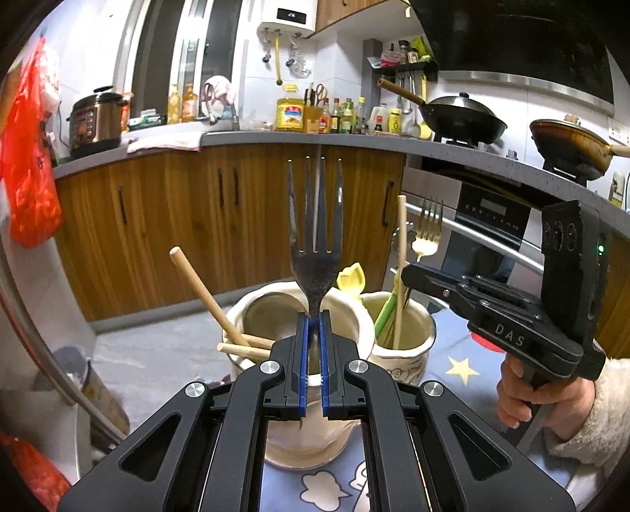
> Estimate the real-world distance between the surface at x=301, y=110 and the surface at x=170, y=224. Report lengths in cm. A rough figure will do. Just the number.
95
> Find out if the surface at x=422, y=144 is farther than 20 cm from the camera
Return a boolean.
true
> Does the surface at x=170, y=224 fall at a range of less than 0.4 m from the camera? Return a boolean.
false
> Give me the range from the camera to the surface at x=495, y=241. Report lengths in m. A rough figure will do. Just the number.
0.42
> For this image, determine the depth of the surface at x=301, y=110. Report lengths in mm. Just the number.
1201
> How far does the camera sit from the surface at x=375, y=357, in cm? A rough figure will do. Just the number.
16
